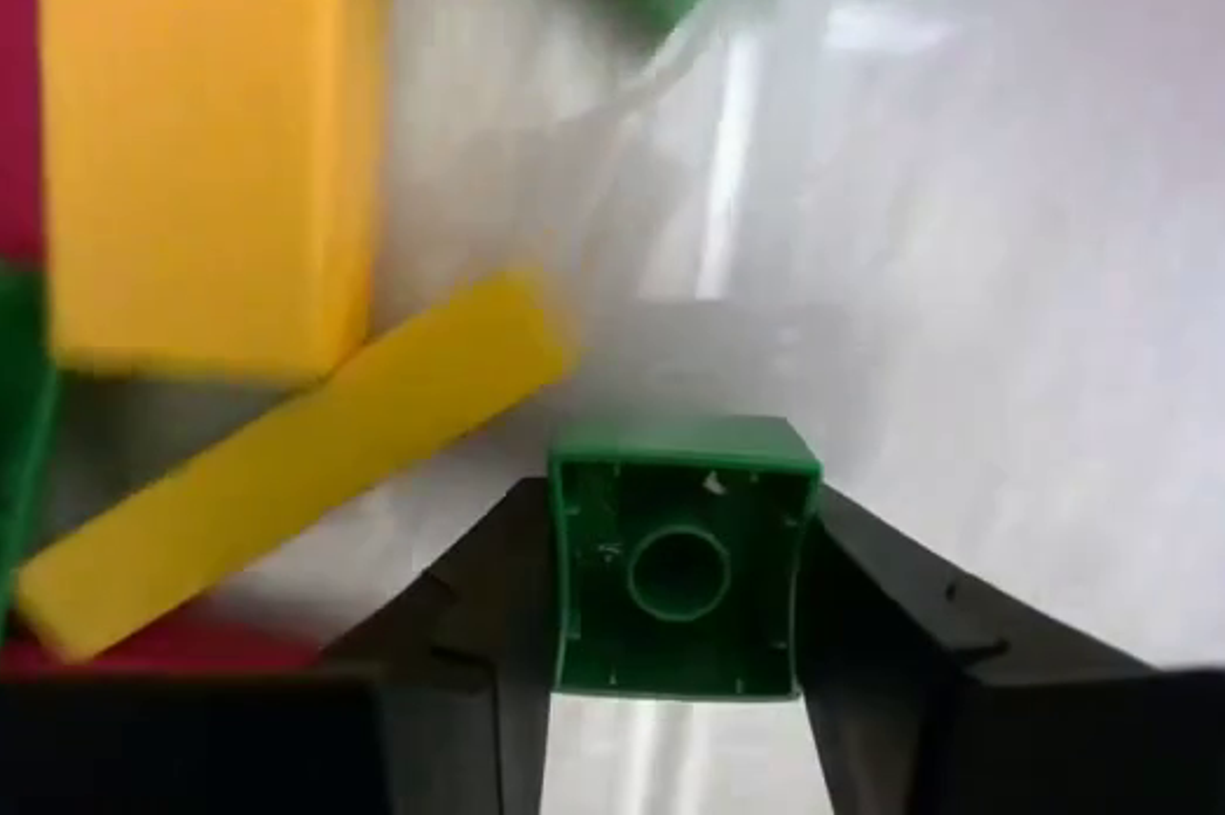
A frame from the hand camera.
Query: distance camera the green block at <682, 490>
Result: 9.2cm
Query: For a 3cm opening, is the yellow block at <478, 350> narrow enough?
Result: yes
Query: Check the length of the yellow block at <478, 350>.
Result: 7.6cm
